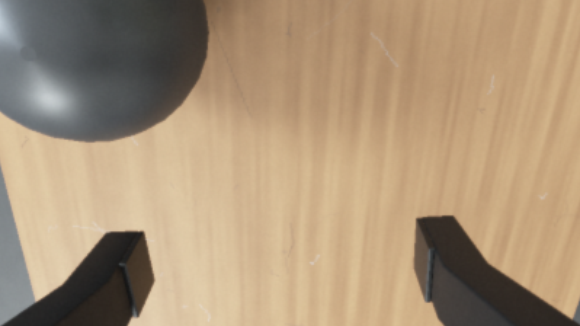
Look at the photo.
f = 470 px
> Where is point <313, 105> vertically relative to where my hand is pointing, in the wrist camera image, in m?
Just 0.024 m up.
> Quick one: lateral offset from the jaws to the ball at <74, 19>, in m?
Around 0.044 m to the left.
> How much further along its pointing direction must the tool tip go to reach the level of point <189, 252>, in m?
0.063 m along the approach axis.
> is point <249, 242> more right than the gripper fingers
True or false?
False.
> Does the ray from the fingers go within 0.03 m of point <189, 252>? True or false?
False.
> Please report the up or down distance, in the wrist camera image, between the gripper's pointing line and the ball at <74, 19>. Measure in m.
0.066 m up in the tool frame.
> By how much, and which way, is point <313, 105> off to the side of the gripper, in m?
0.010 m to the right or so.
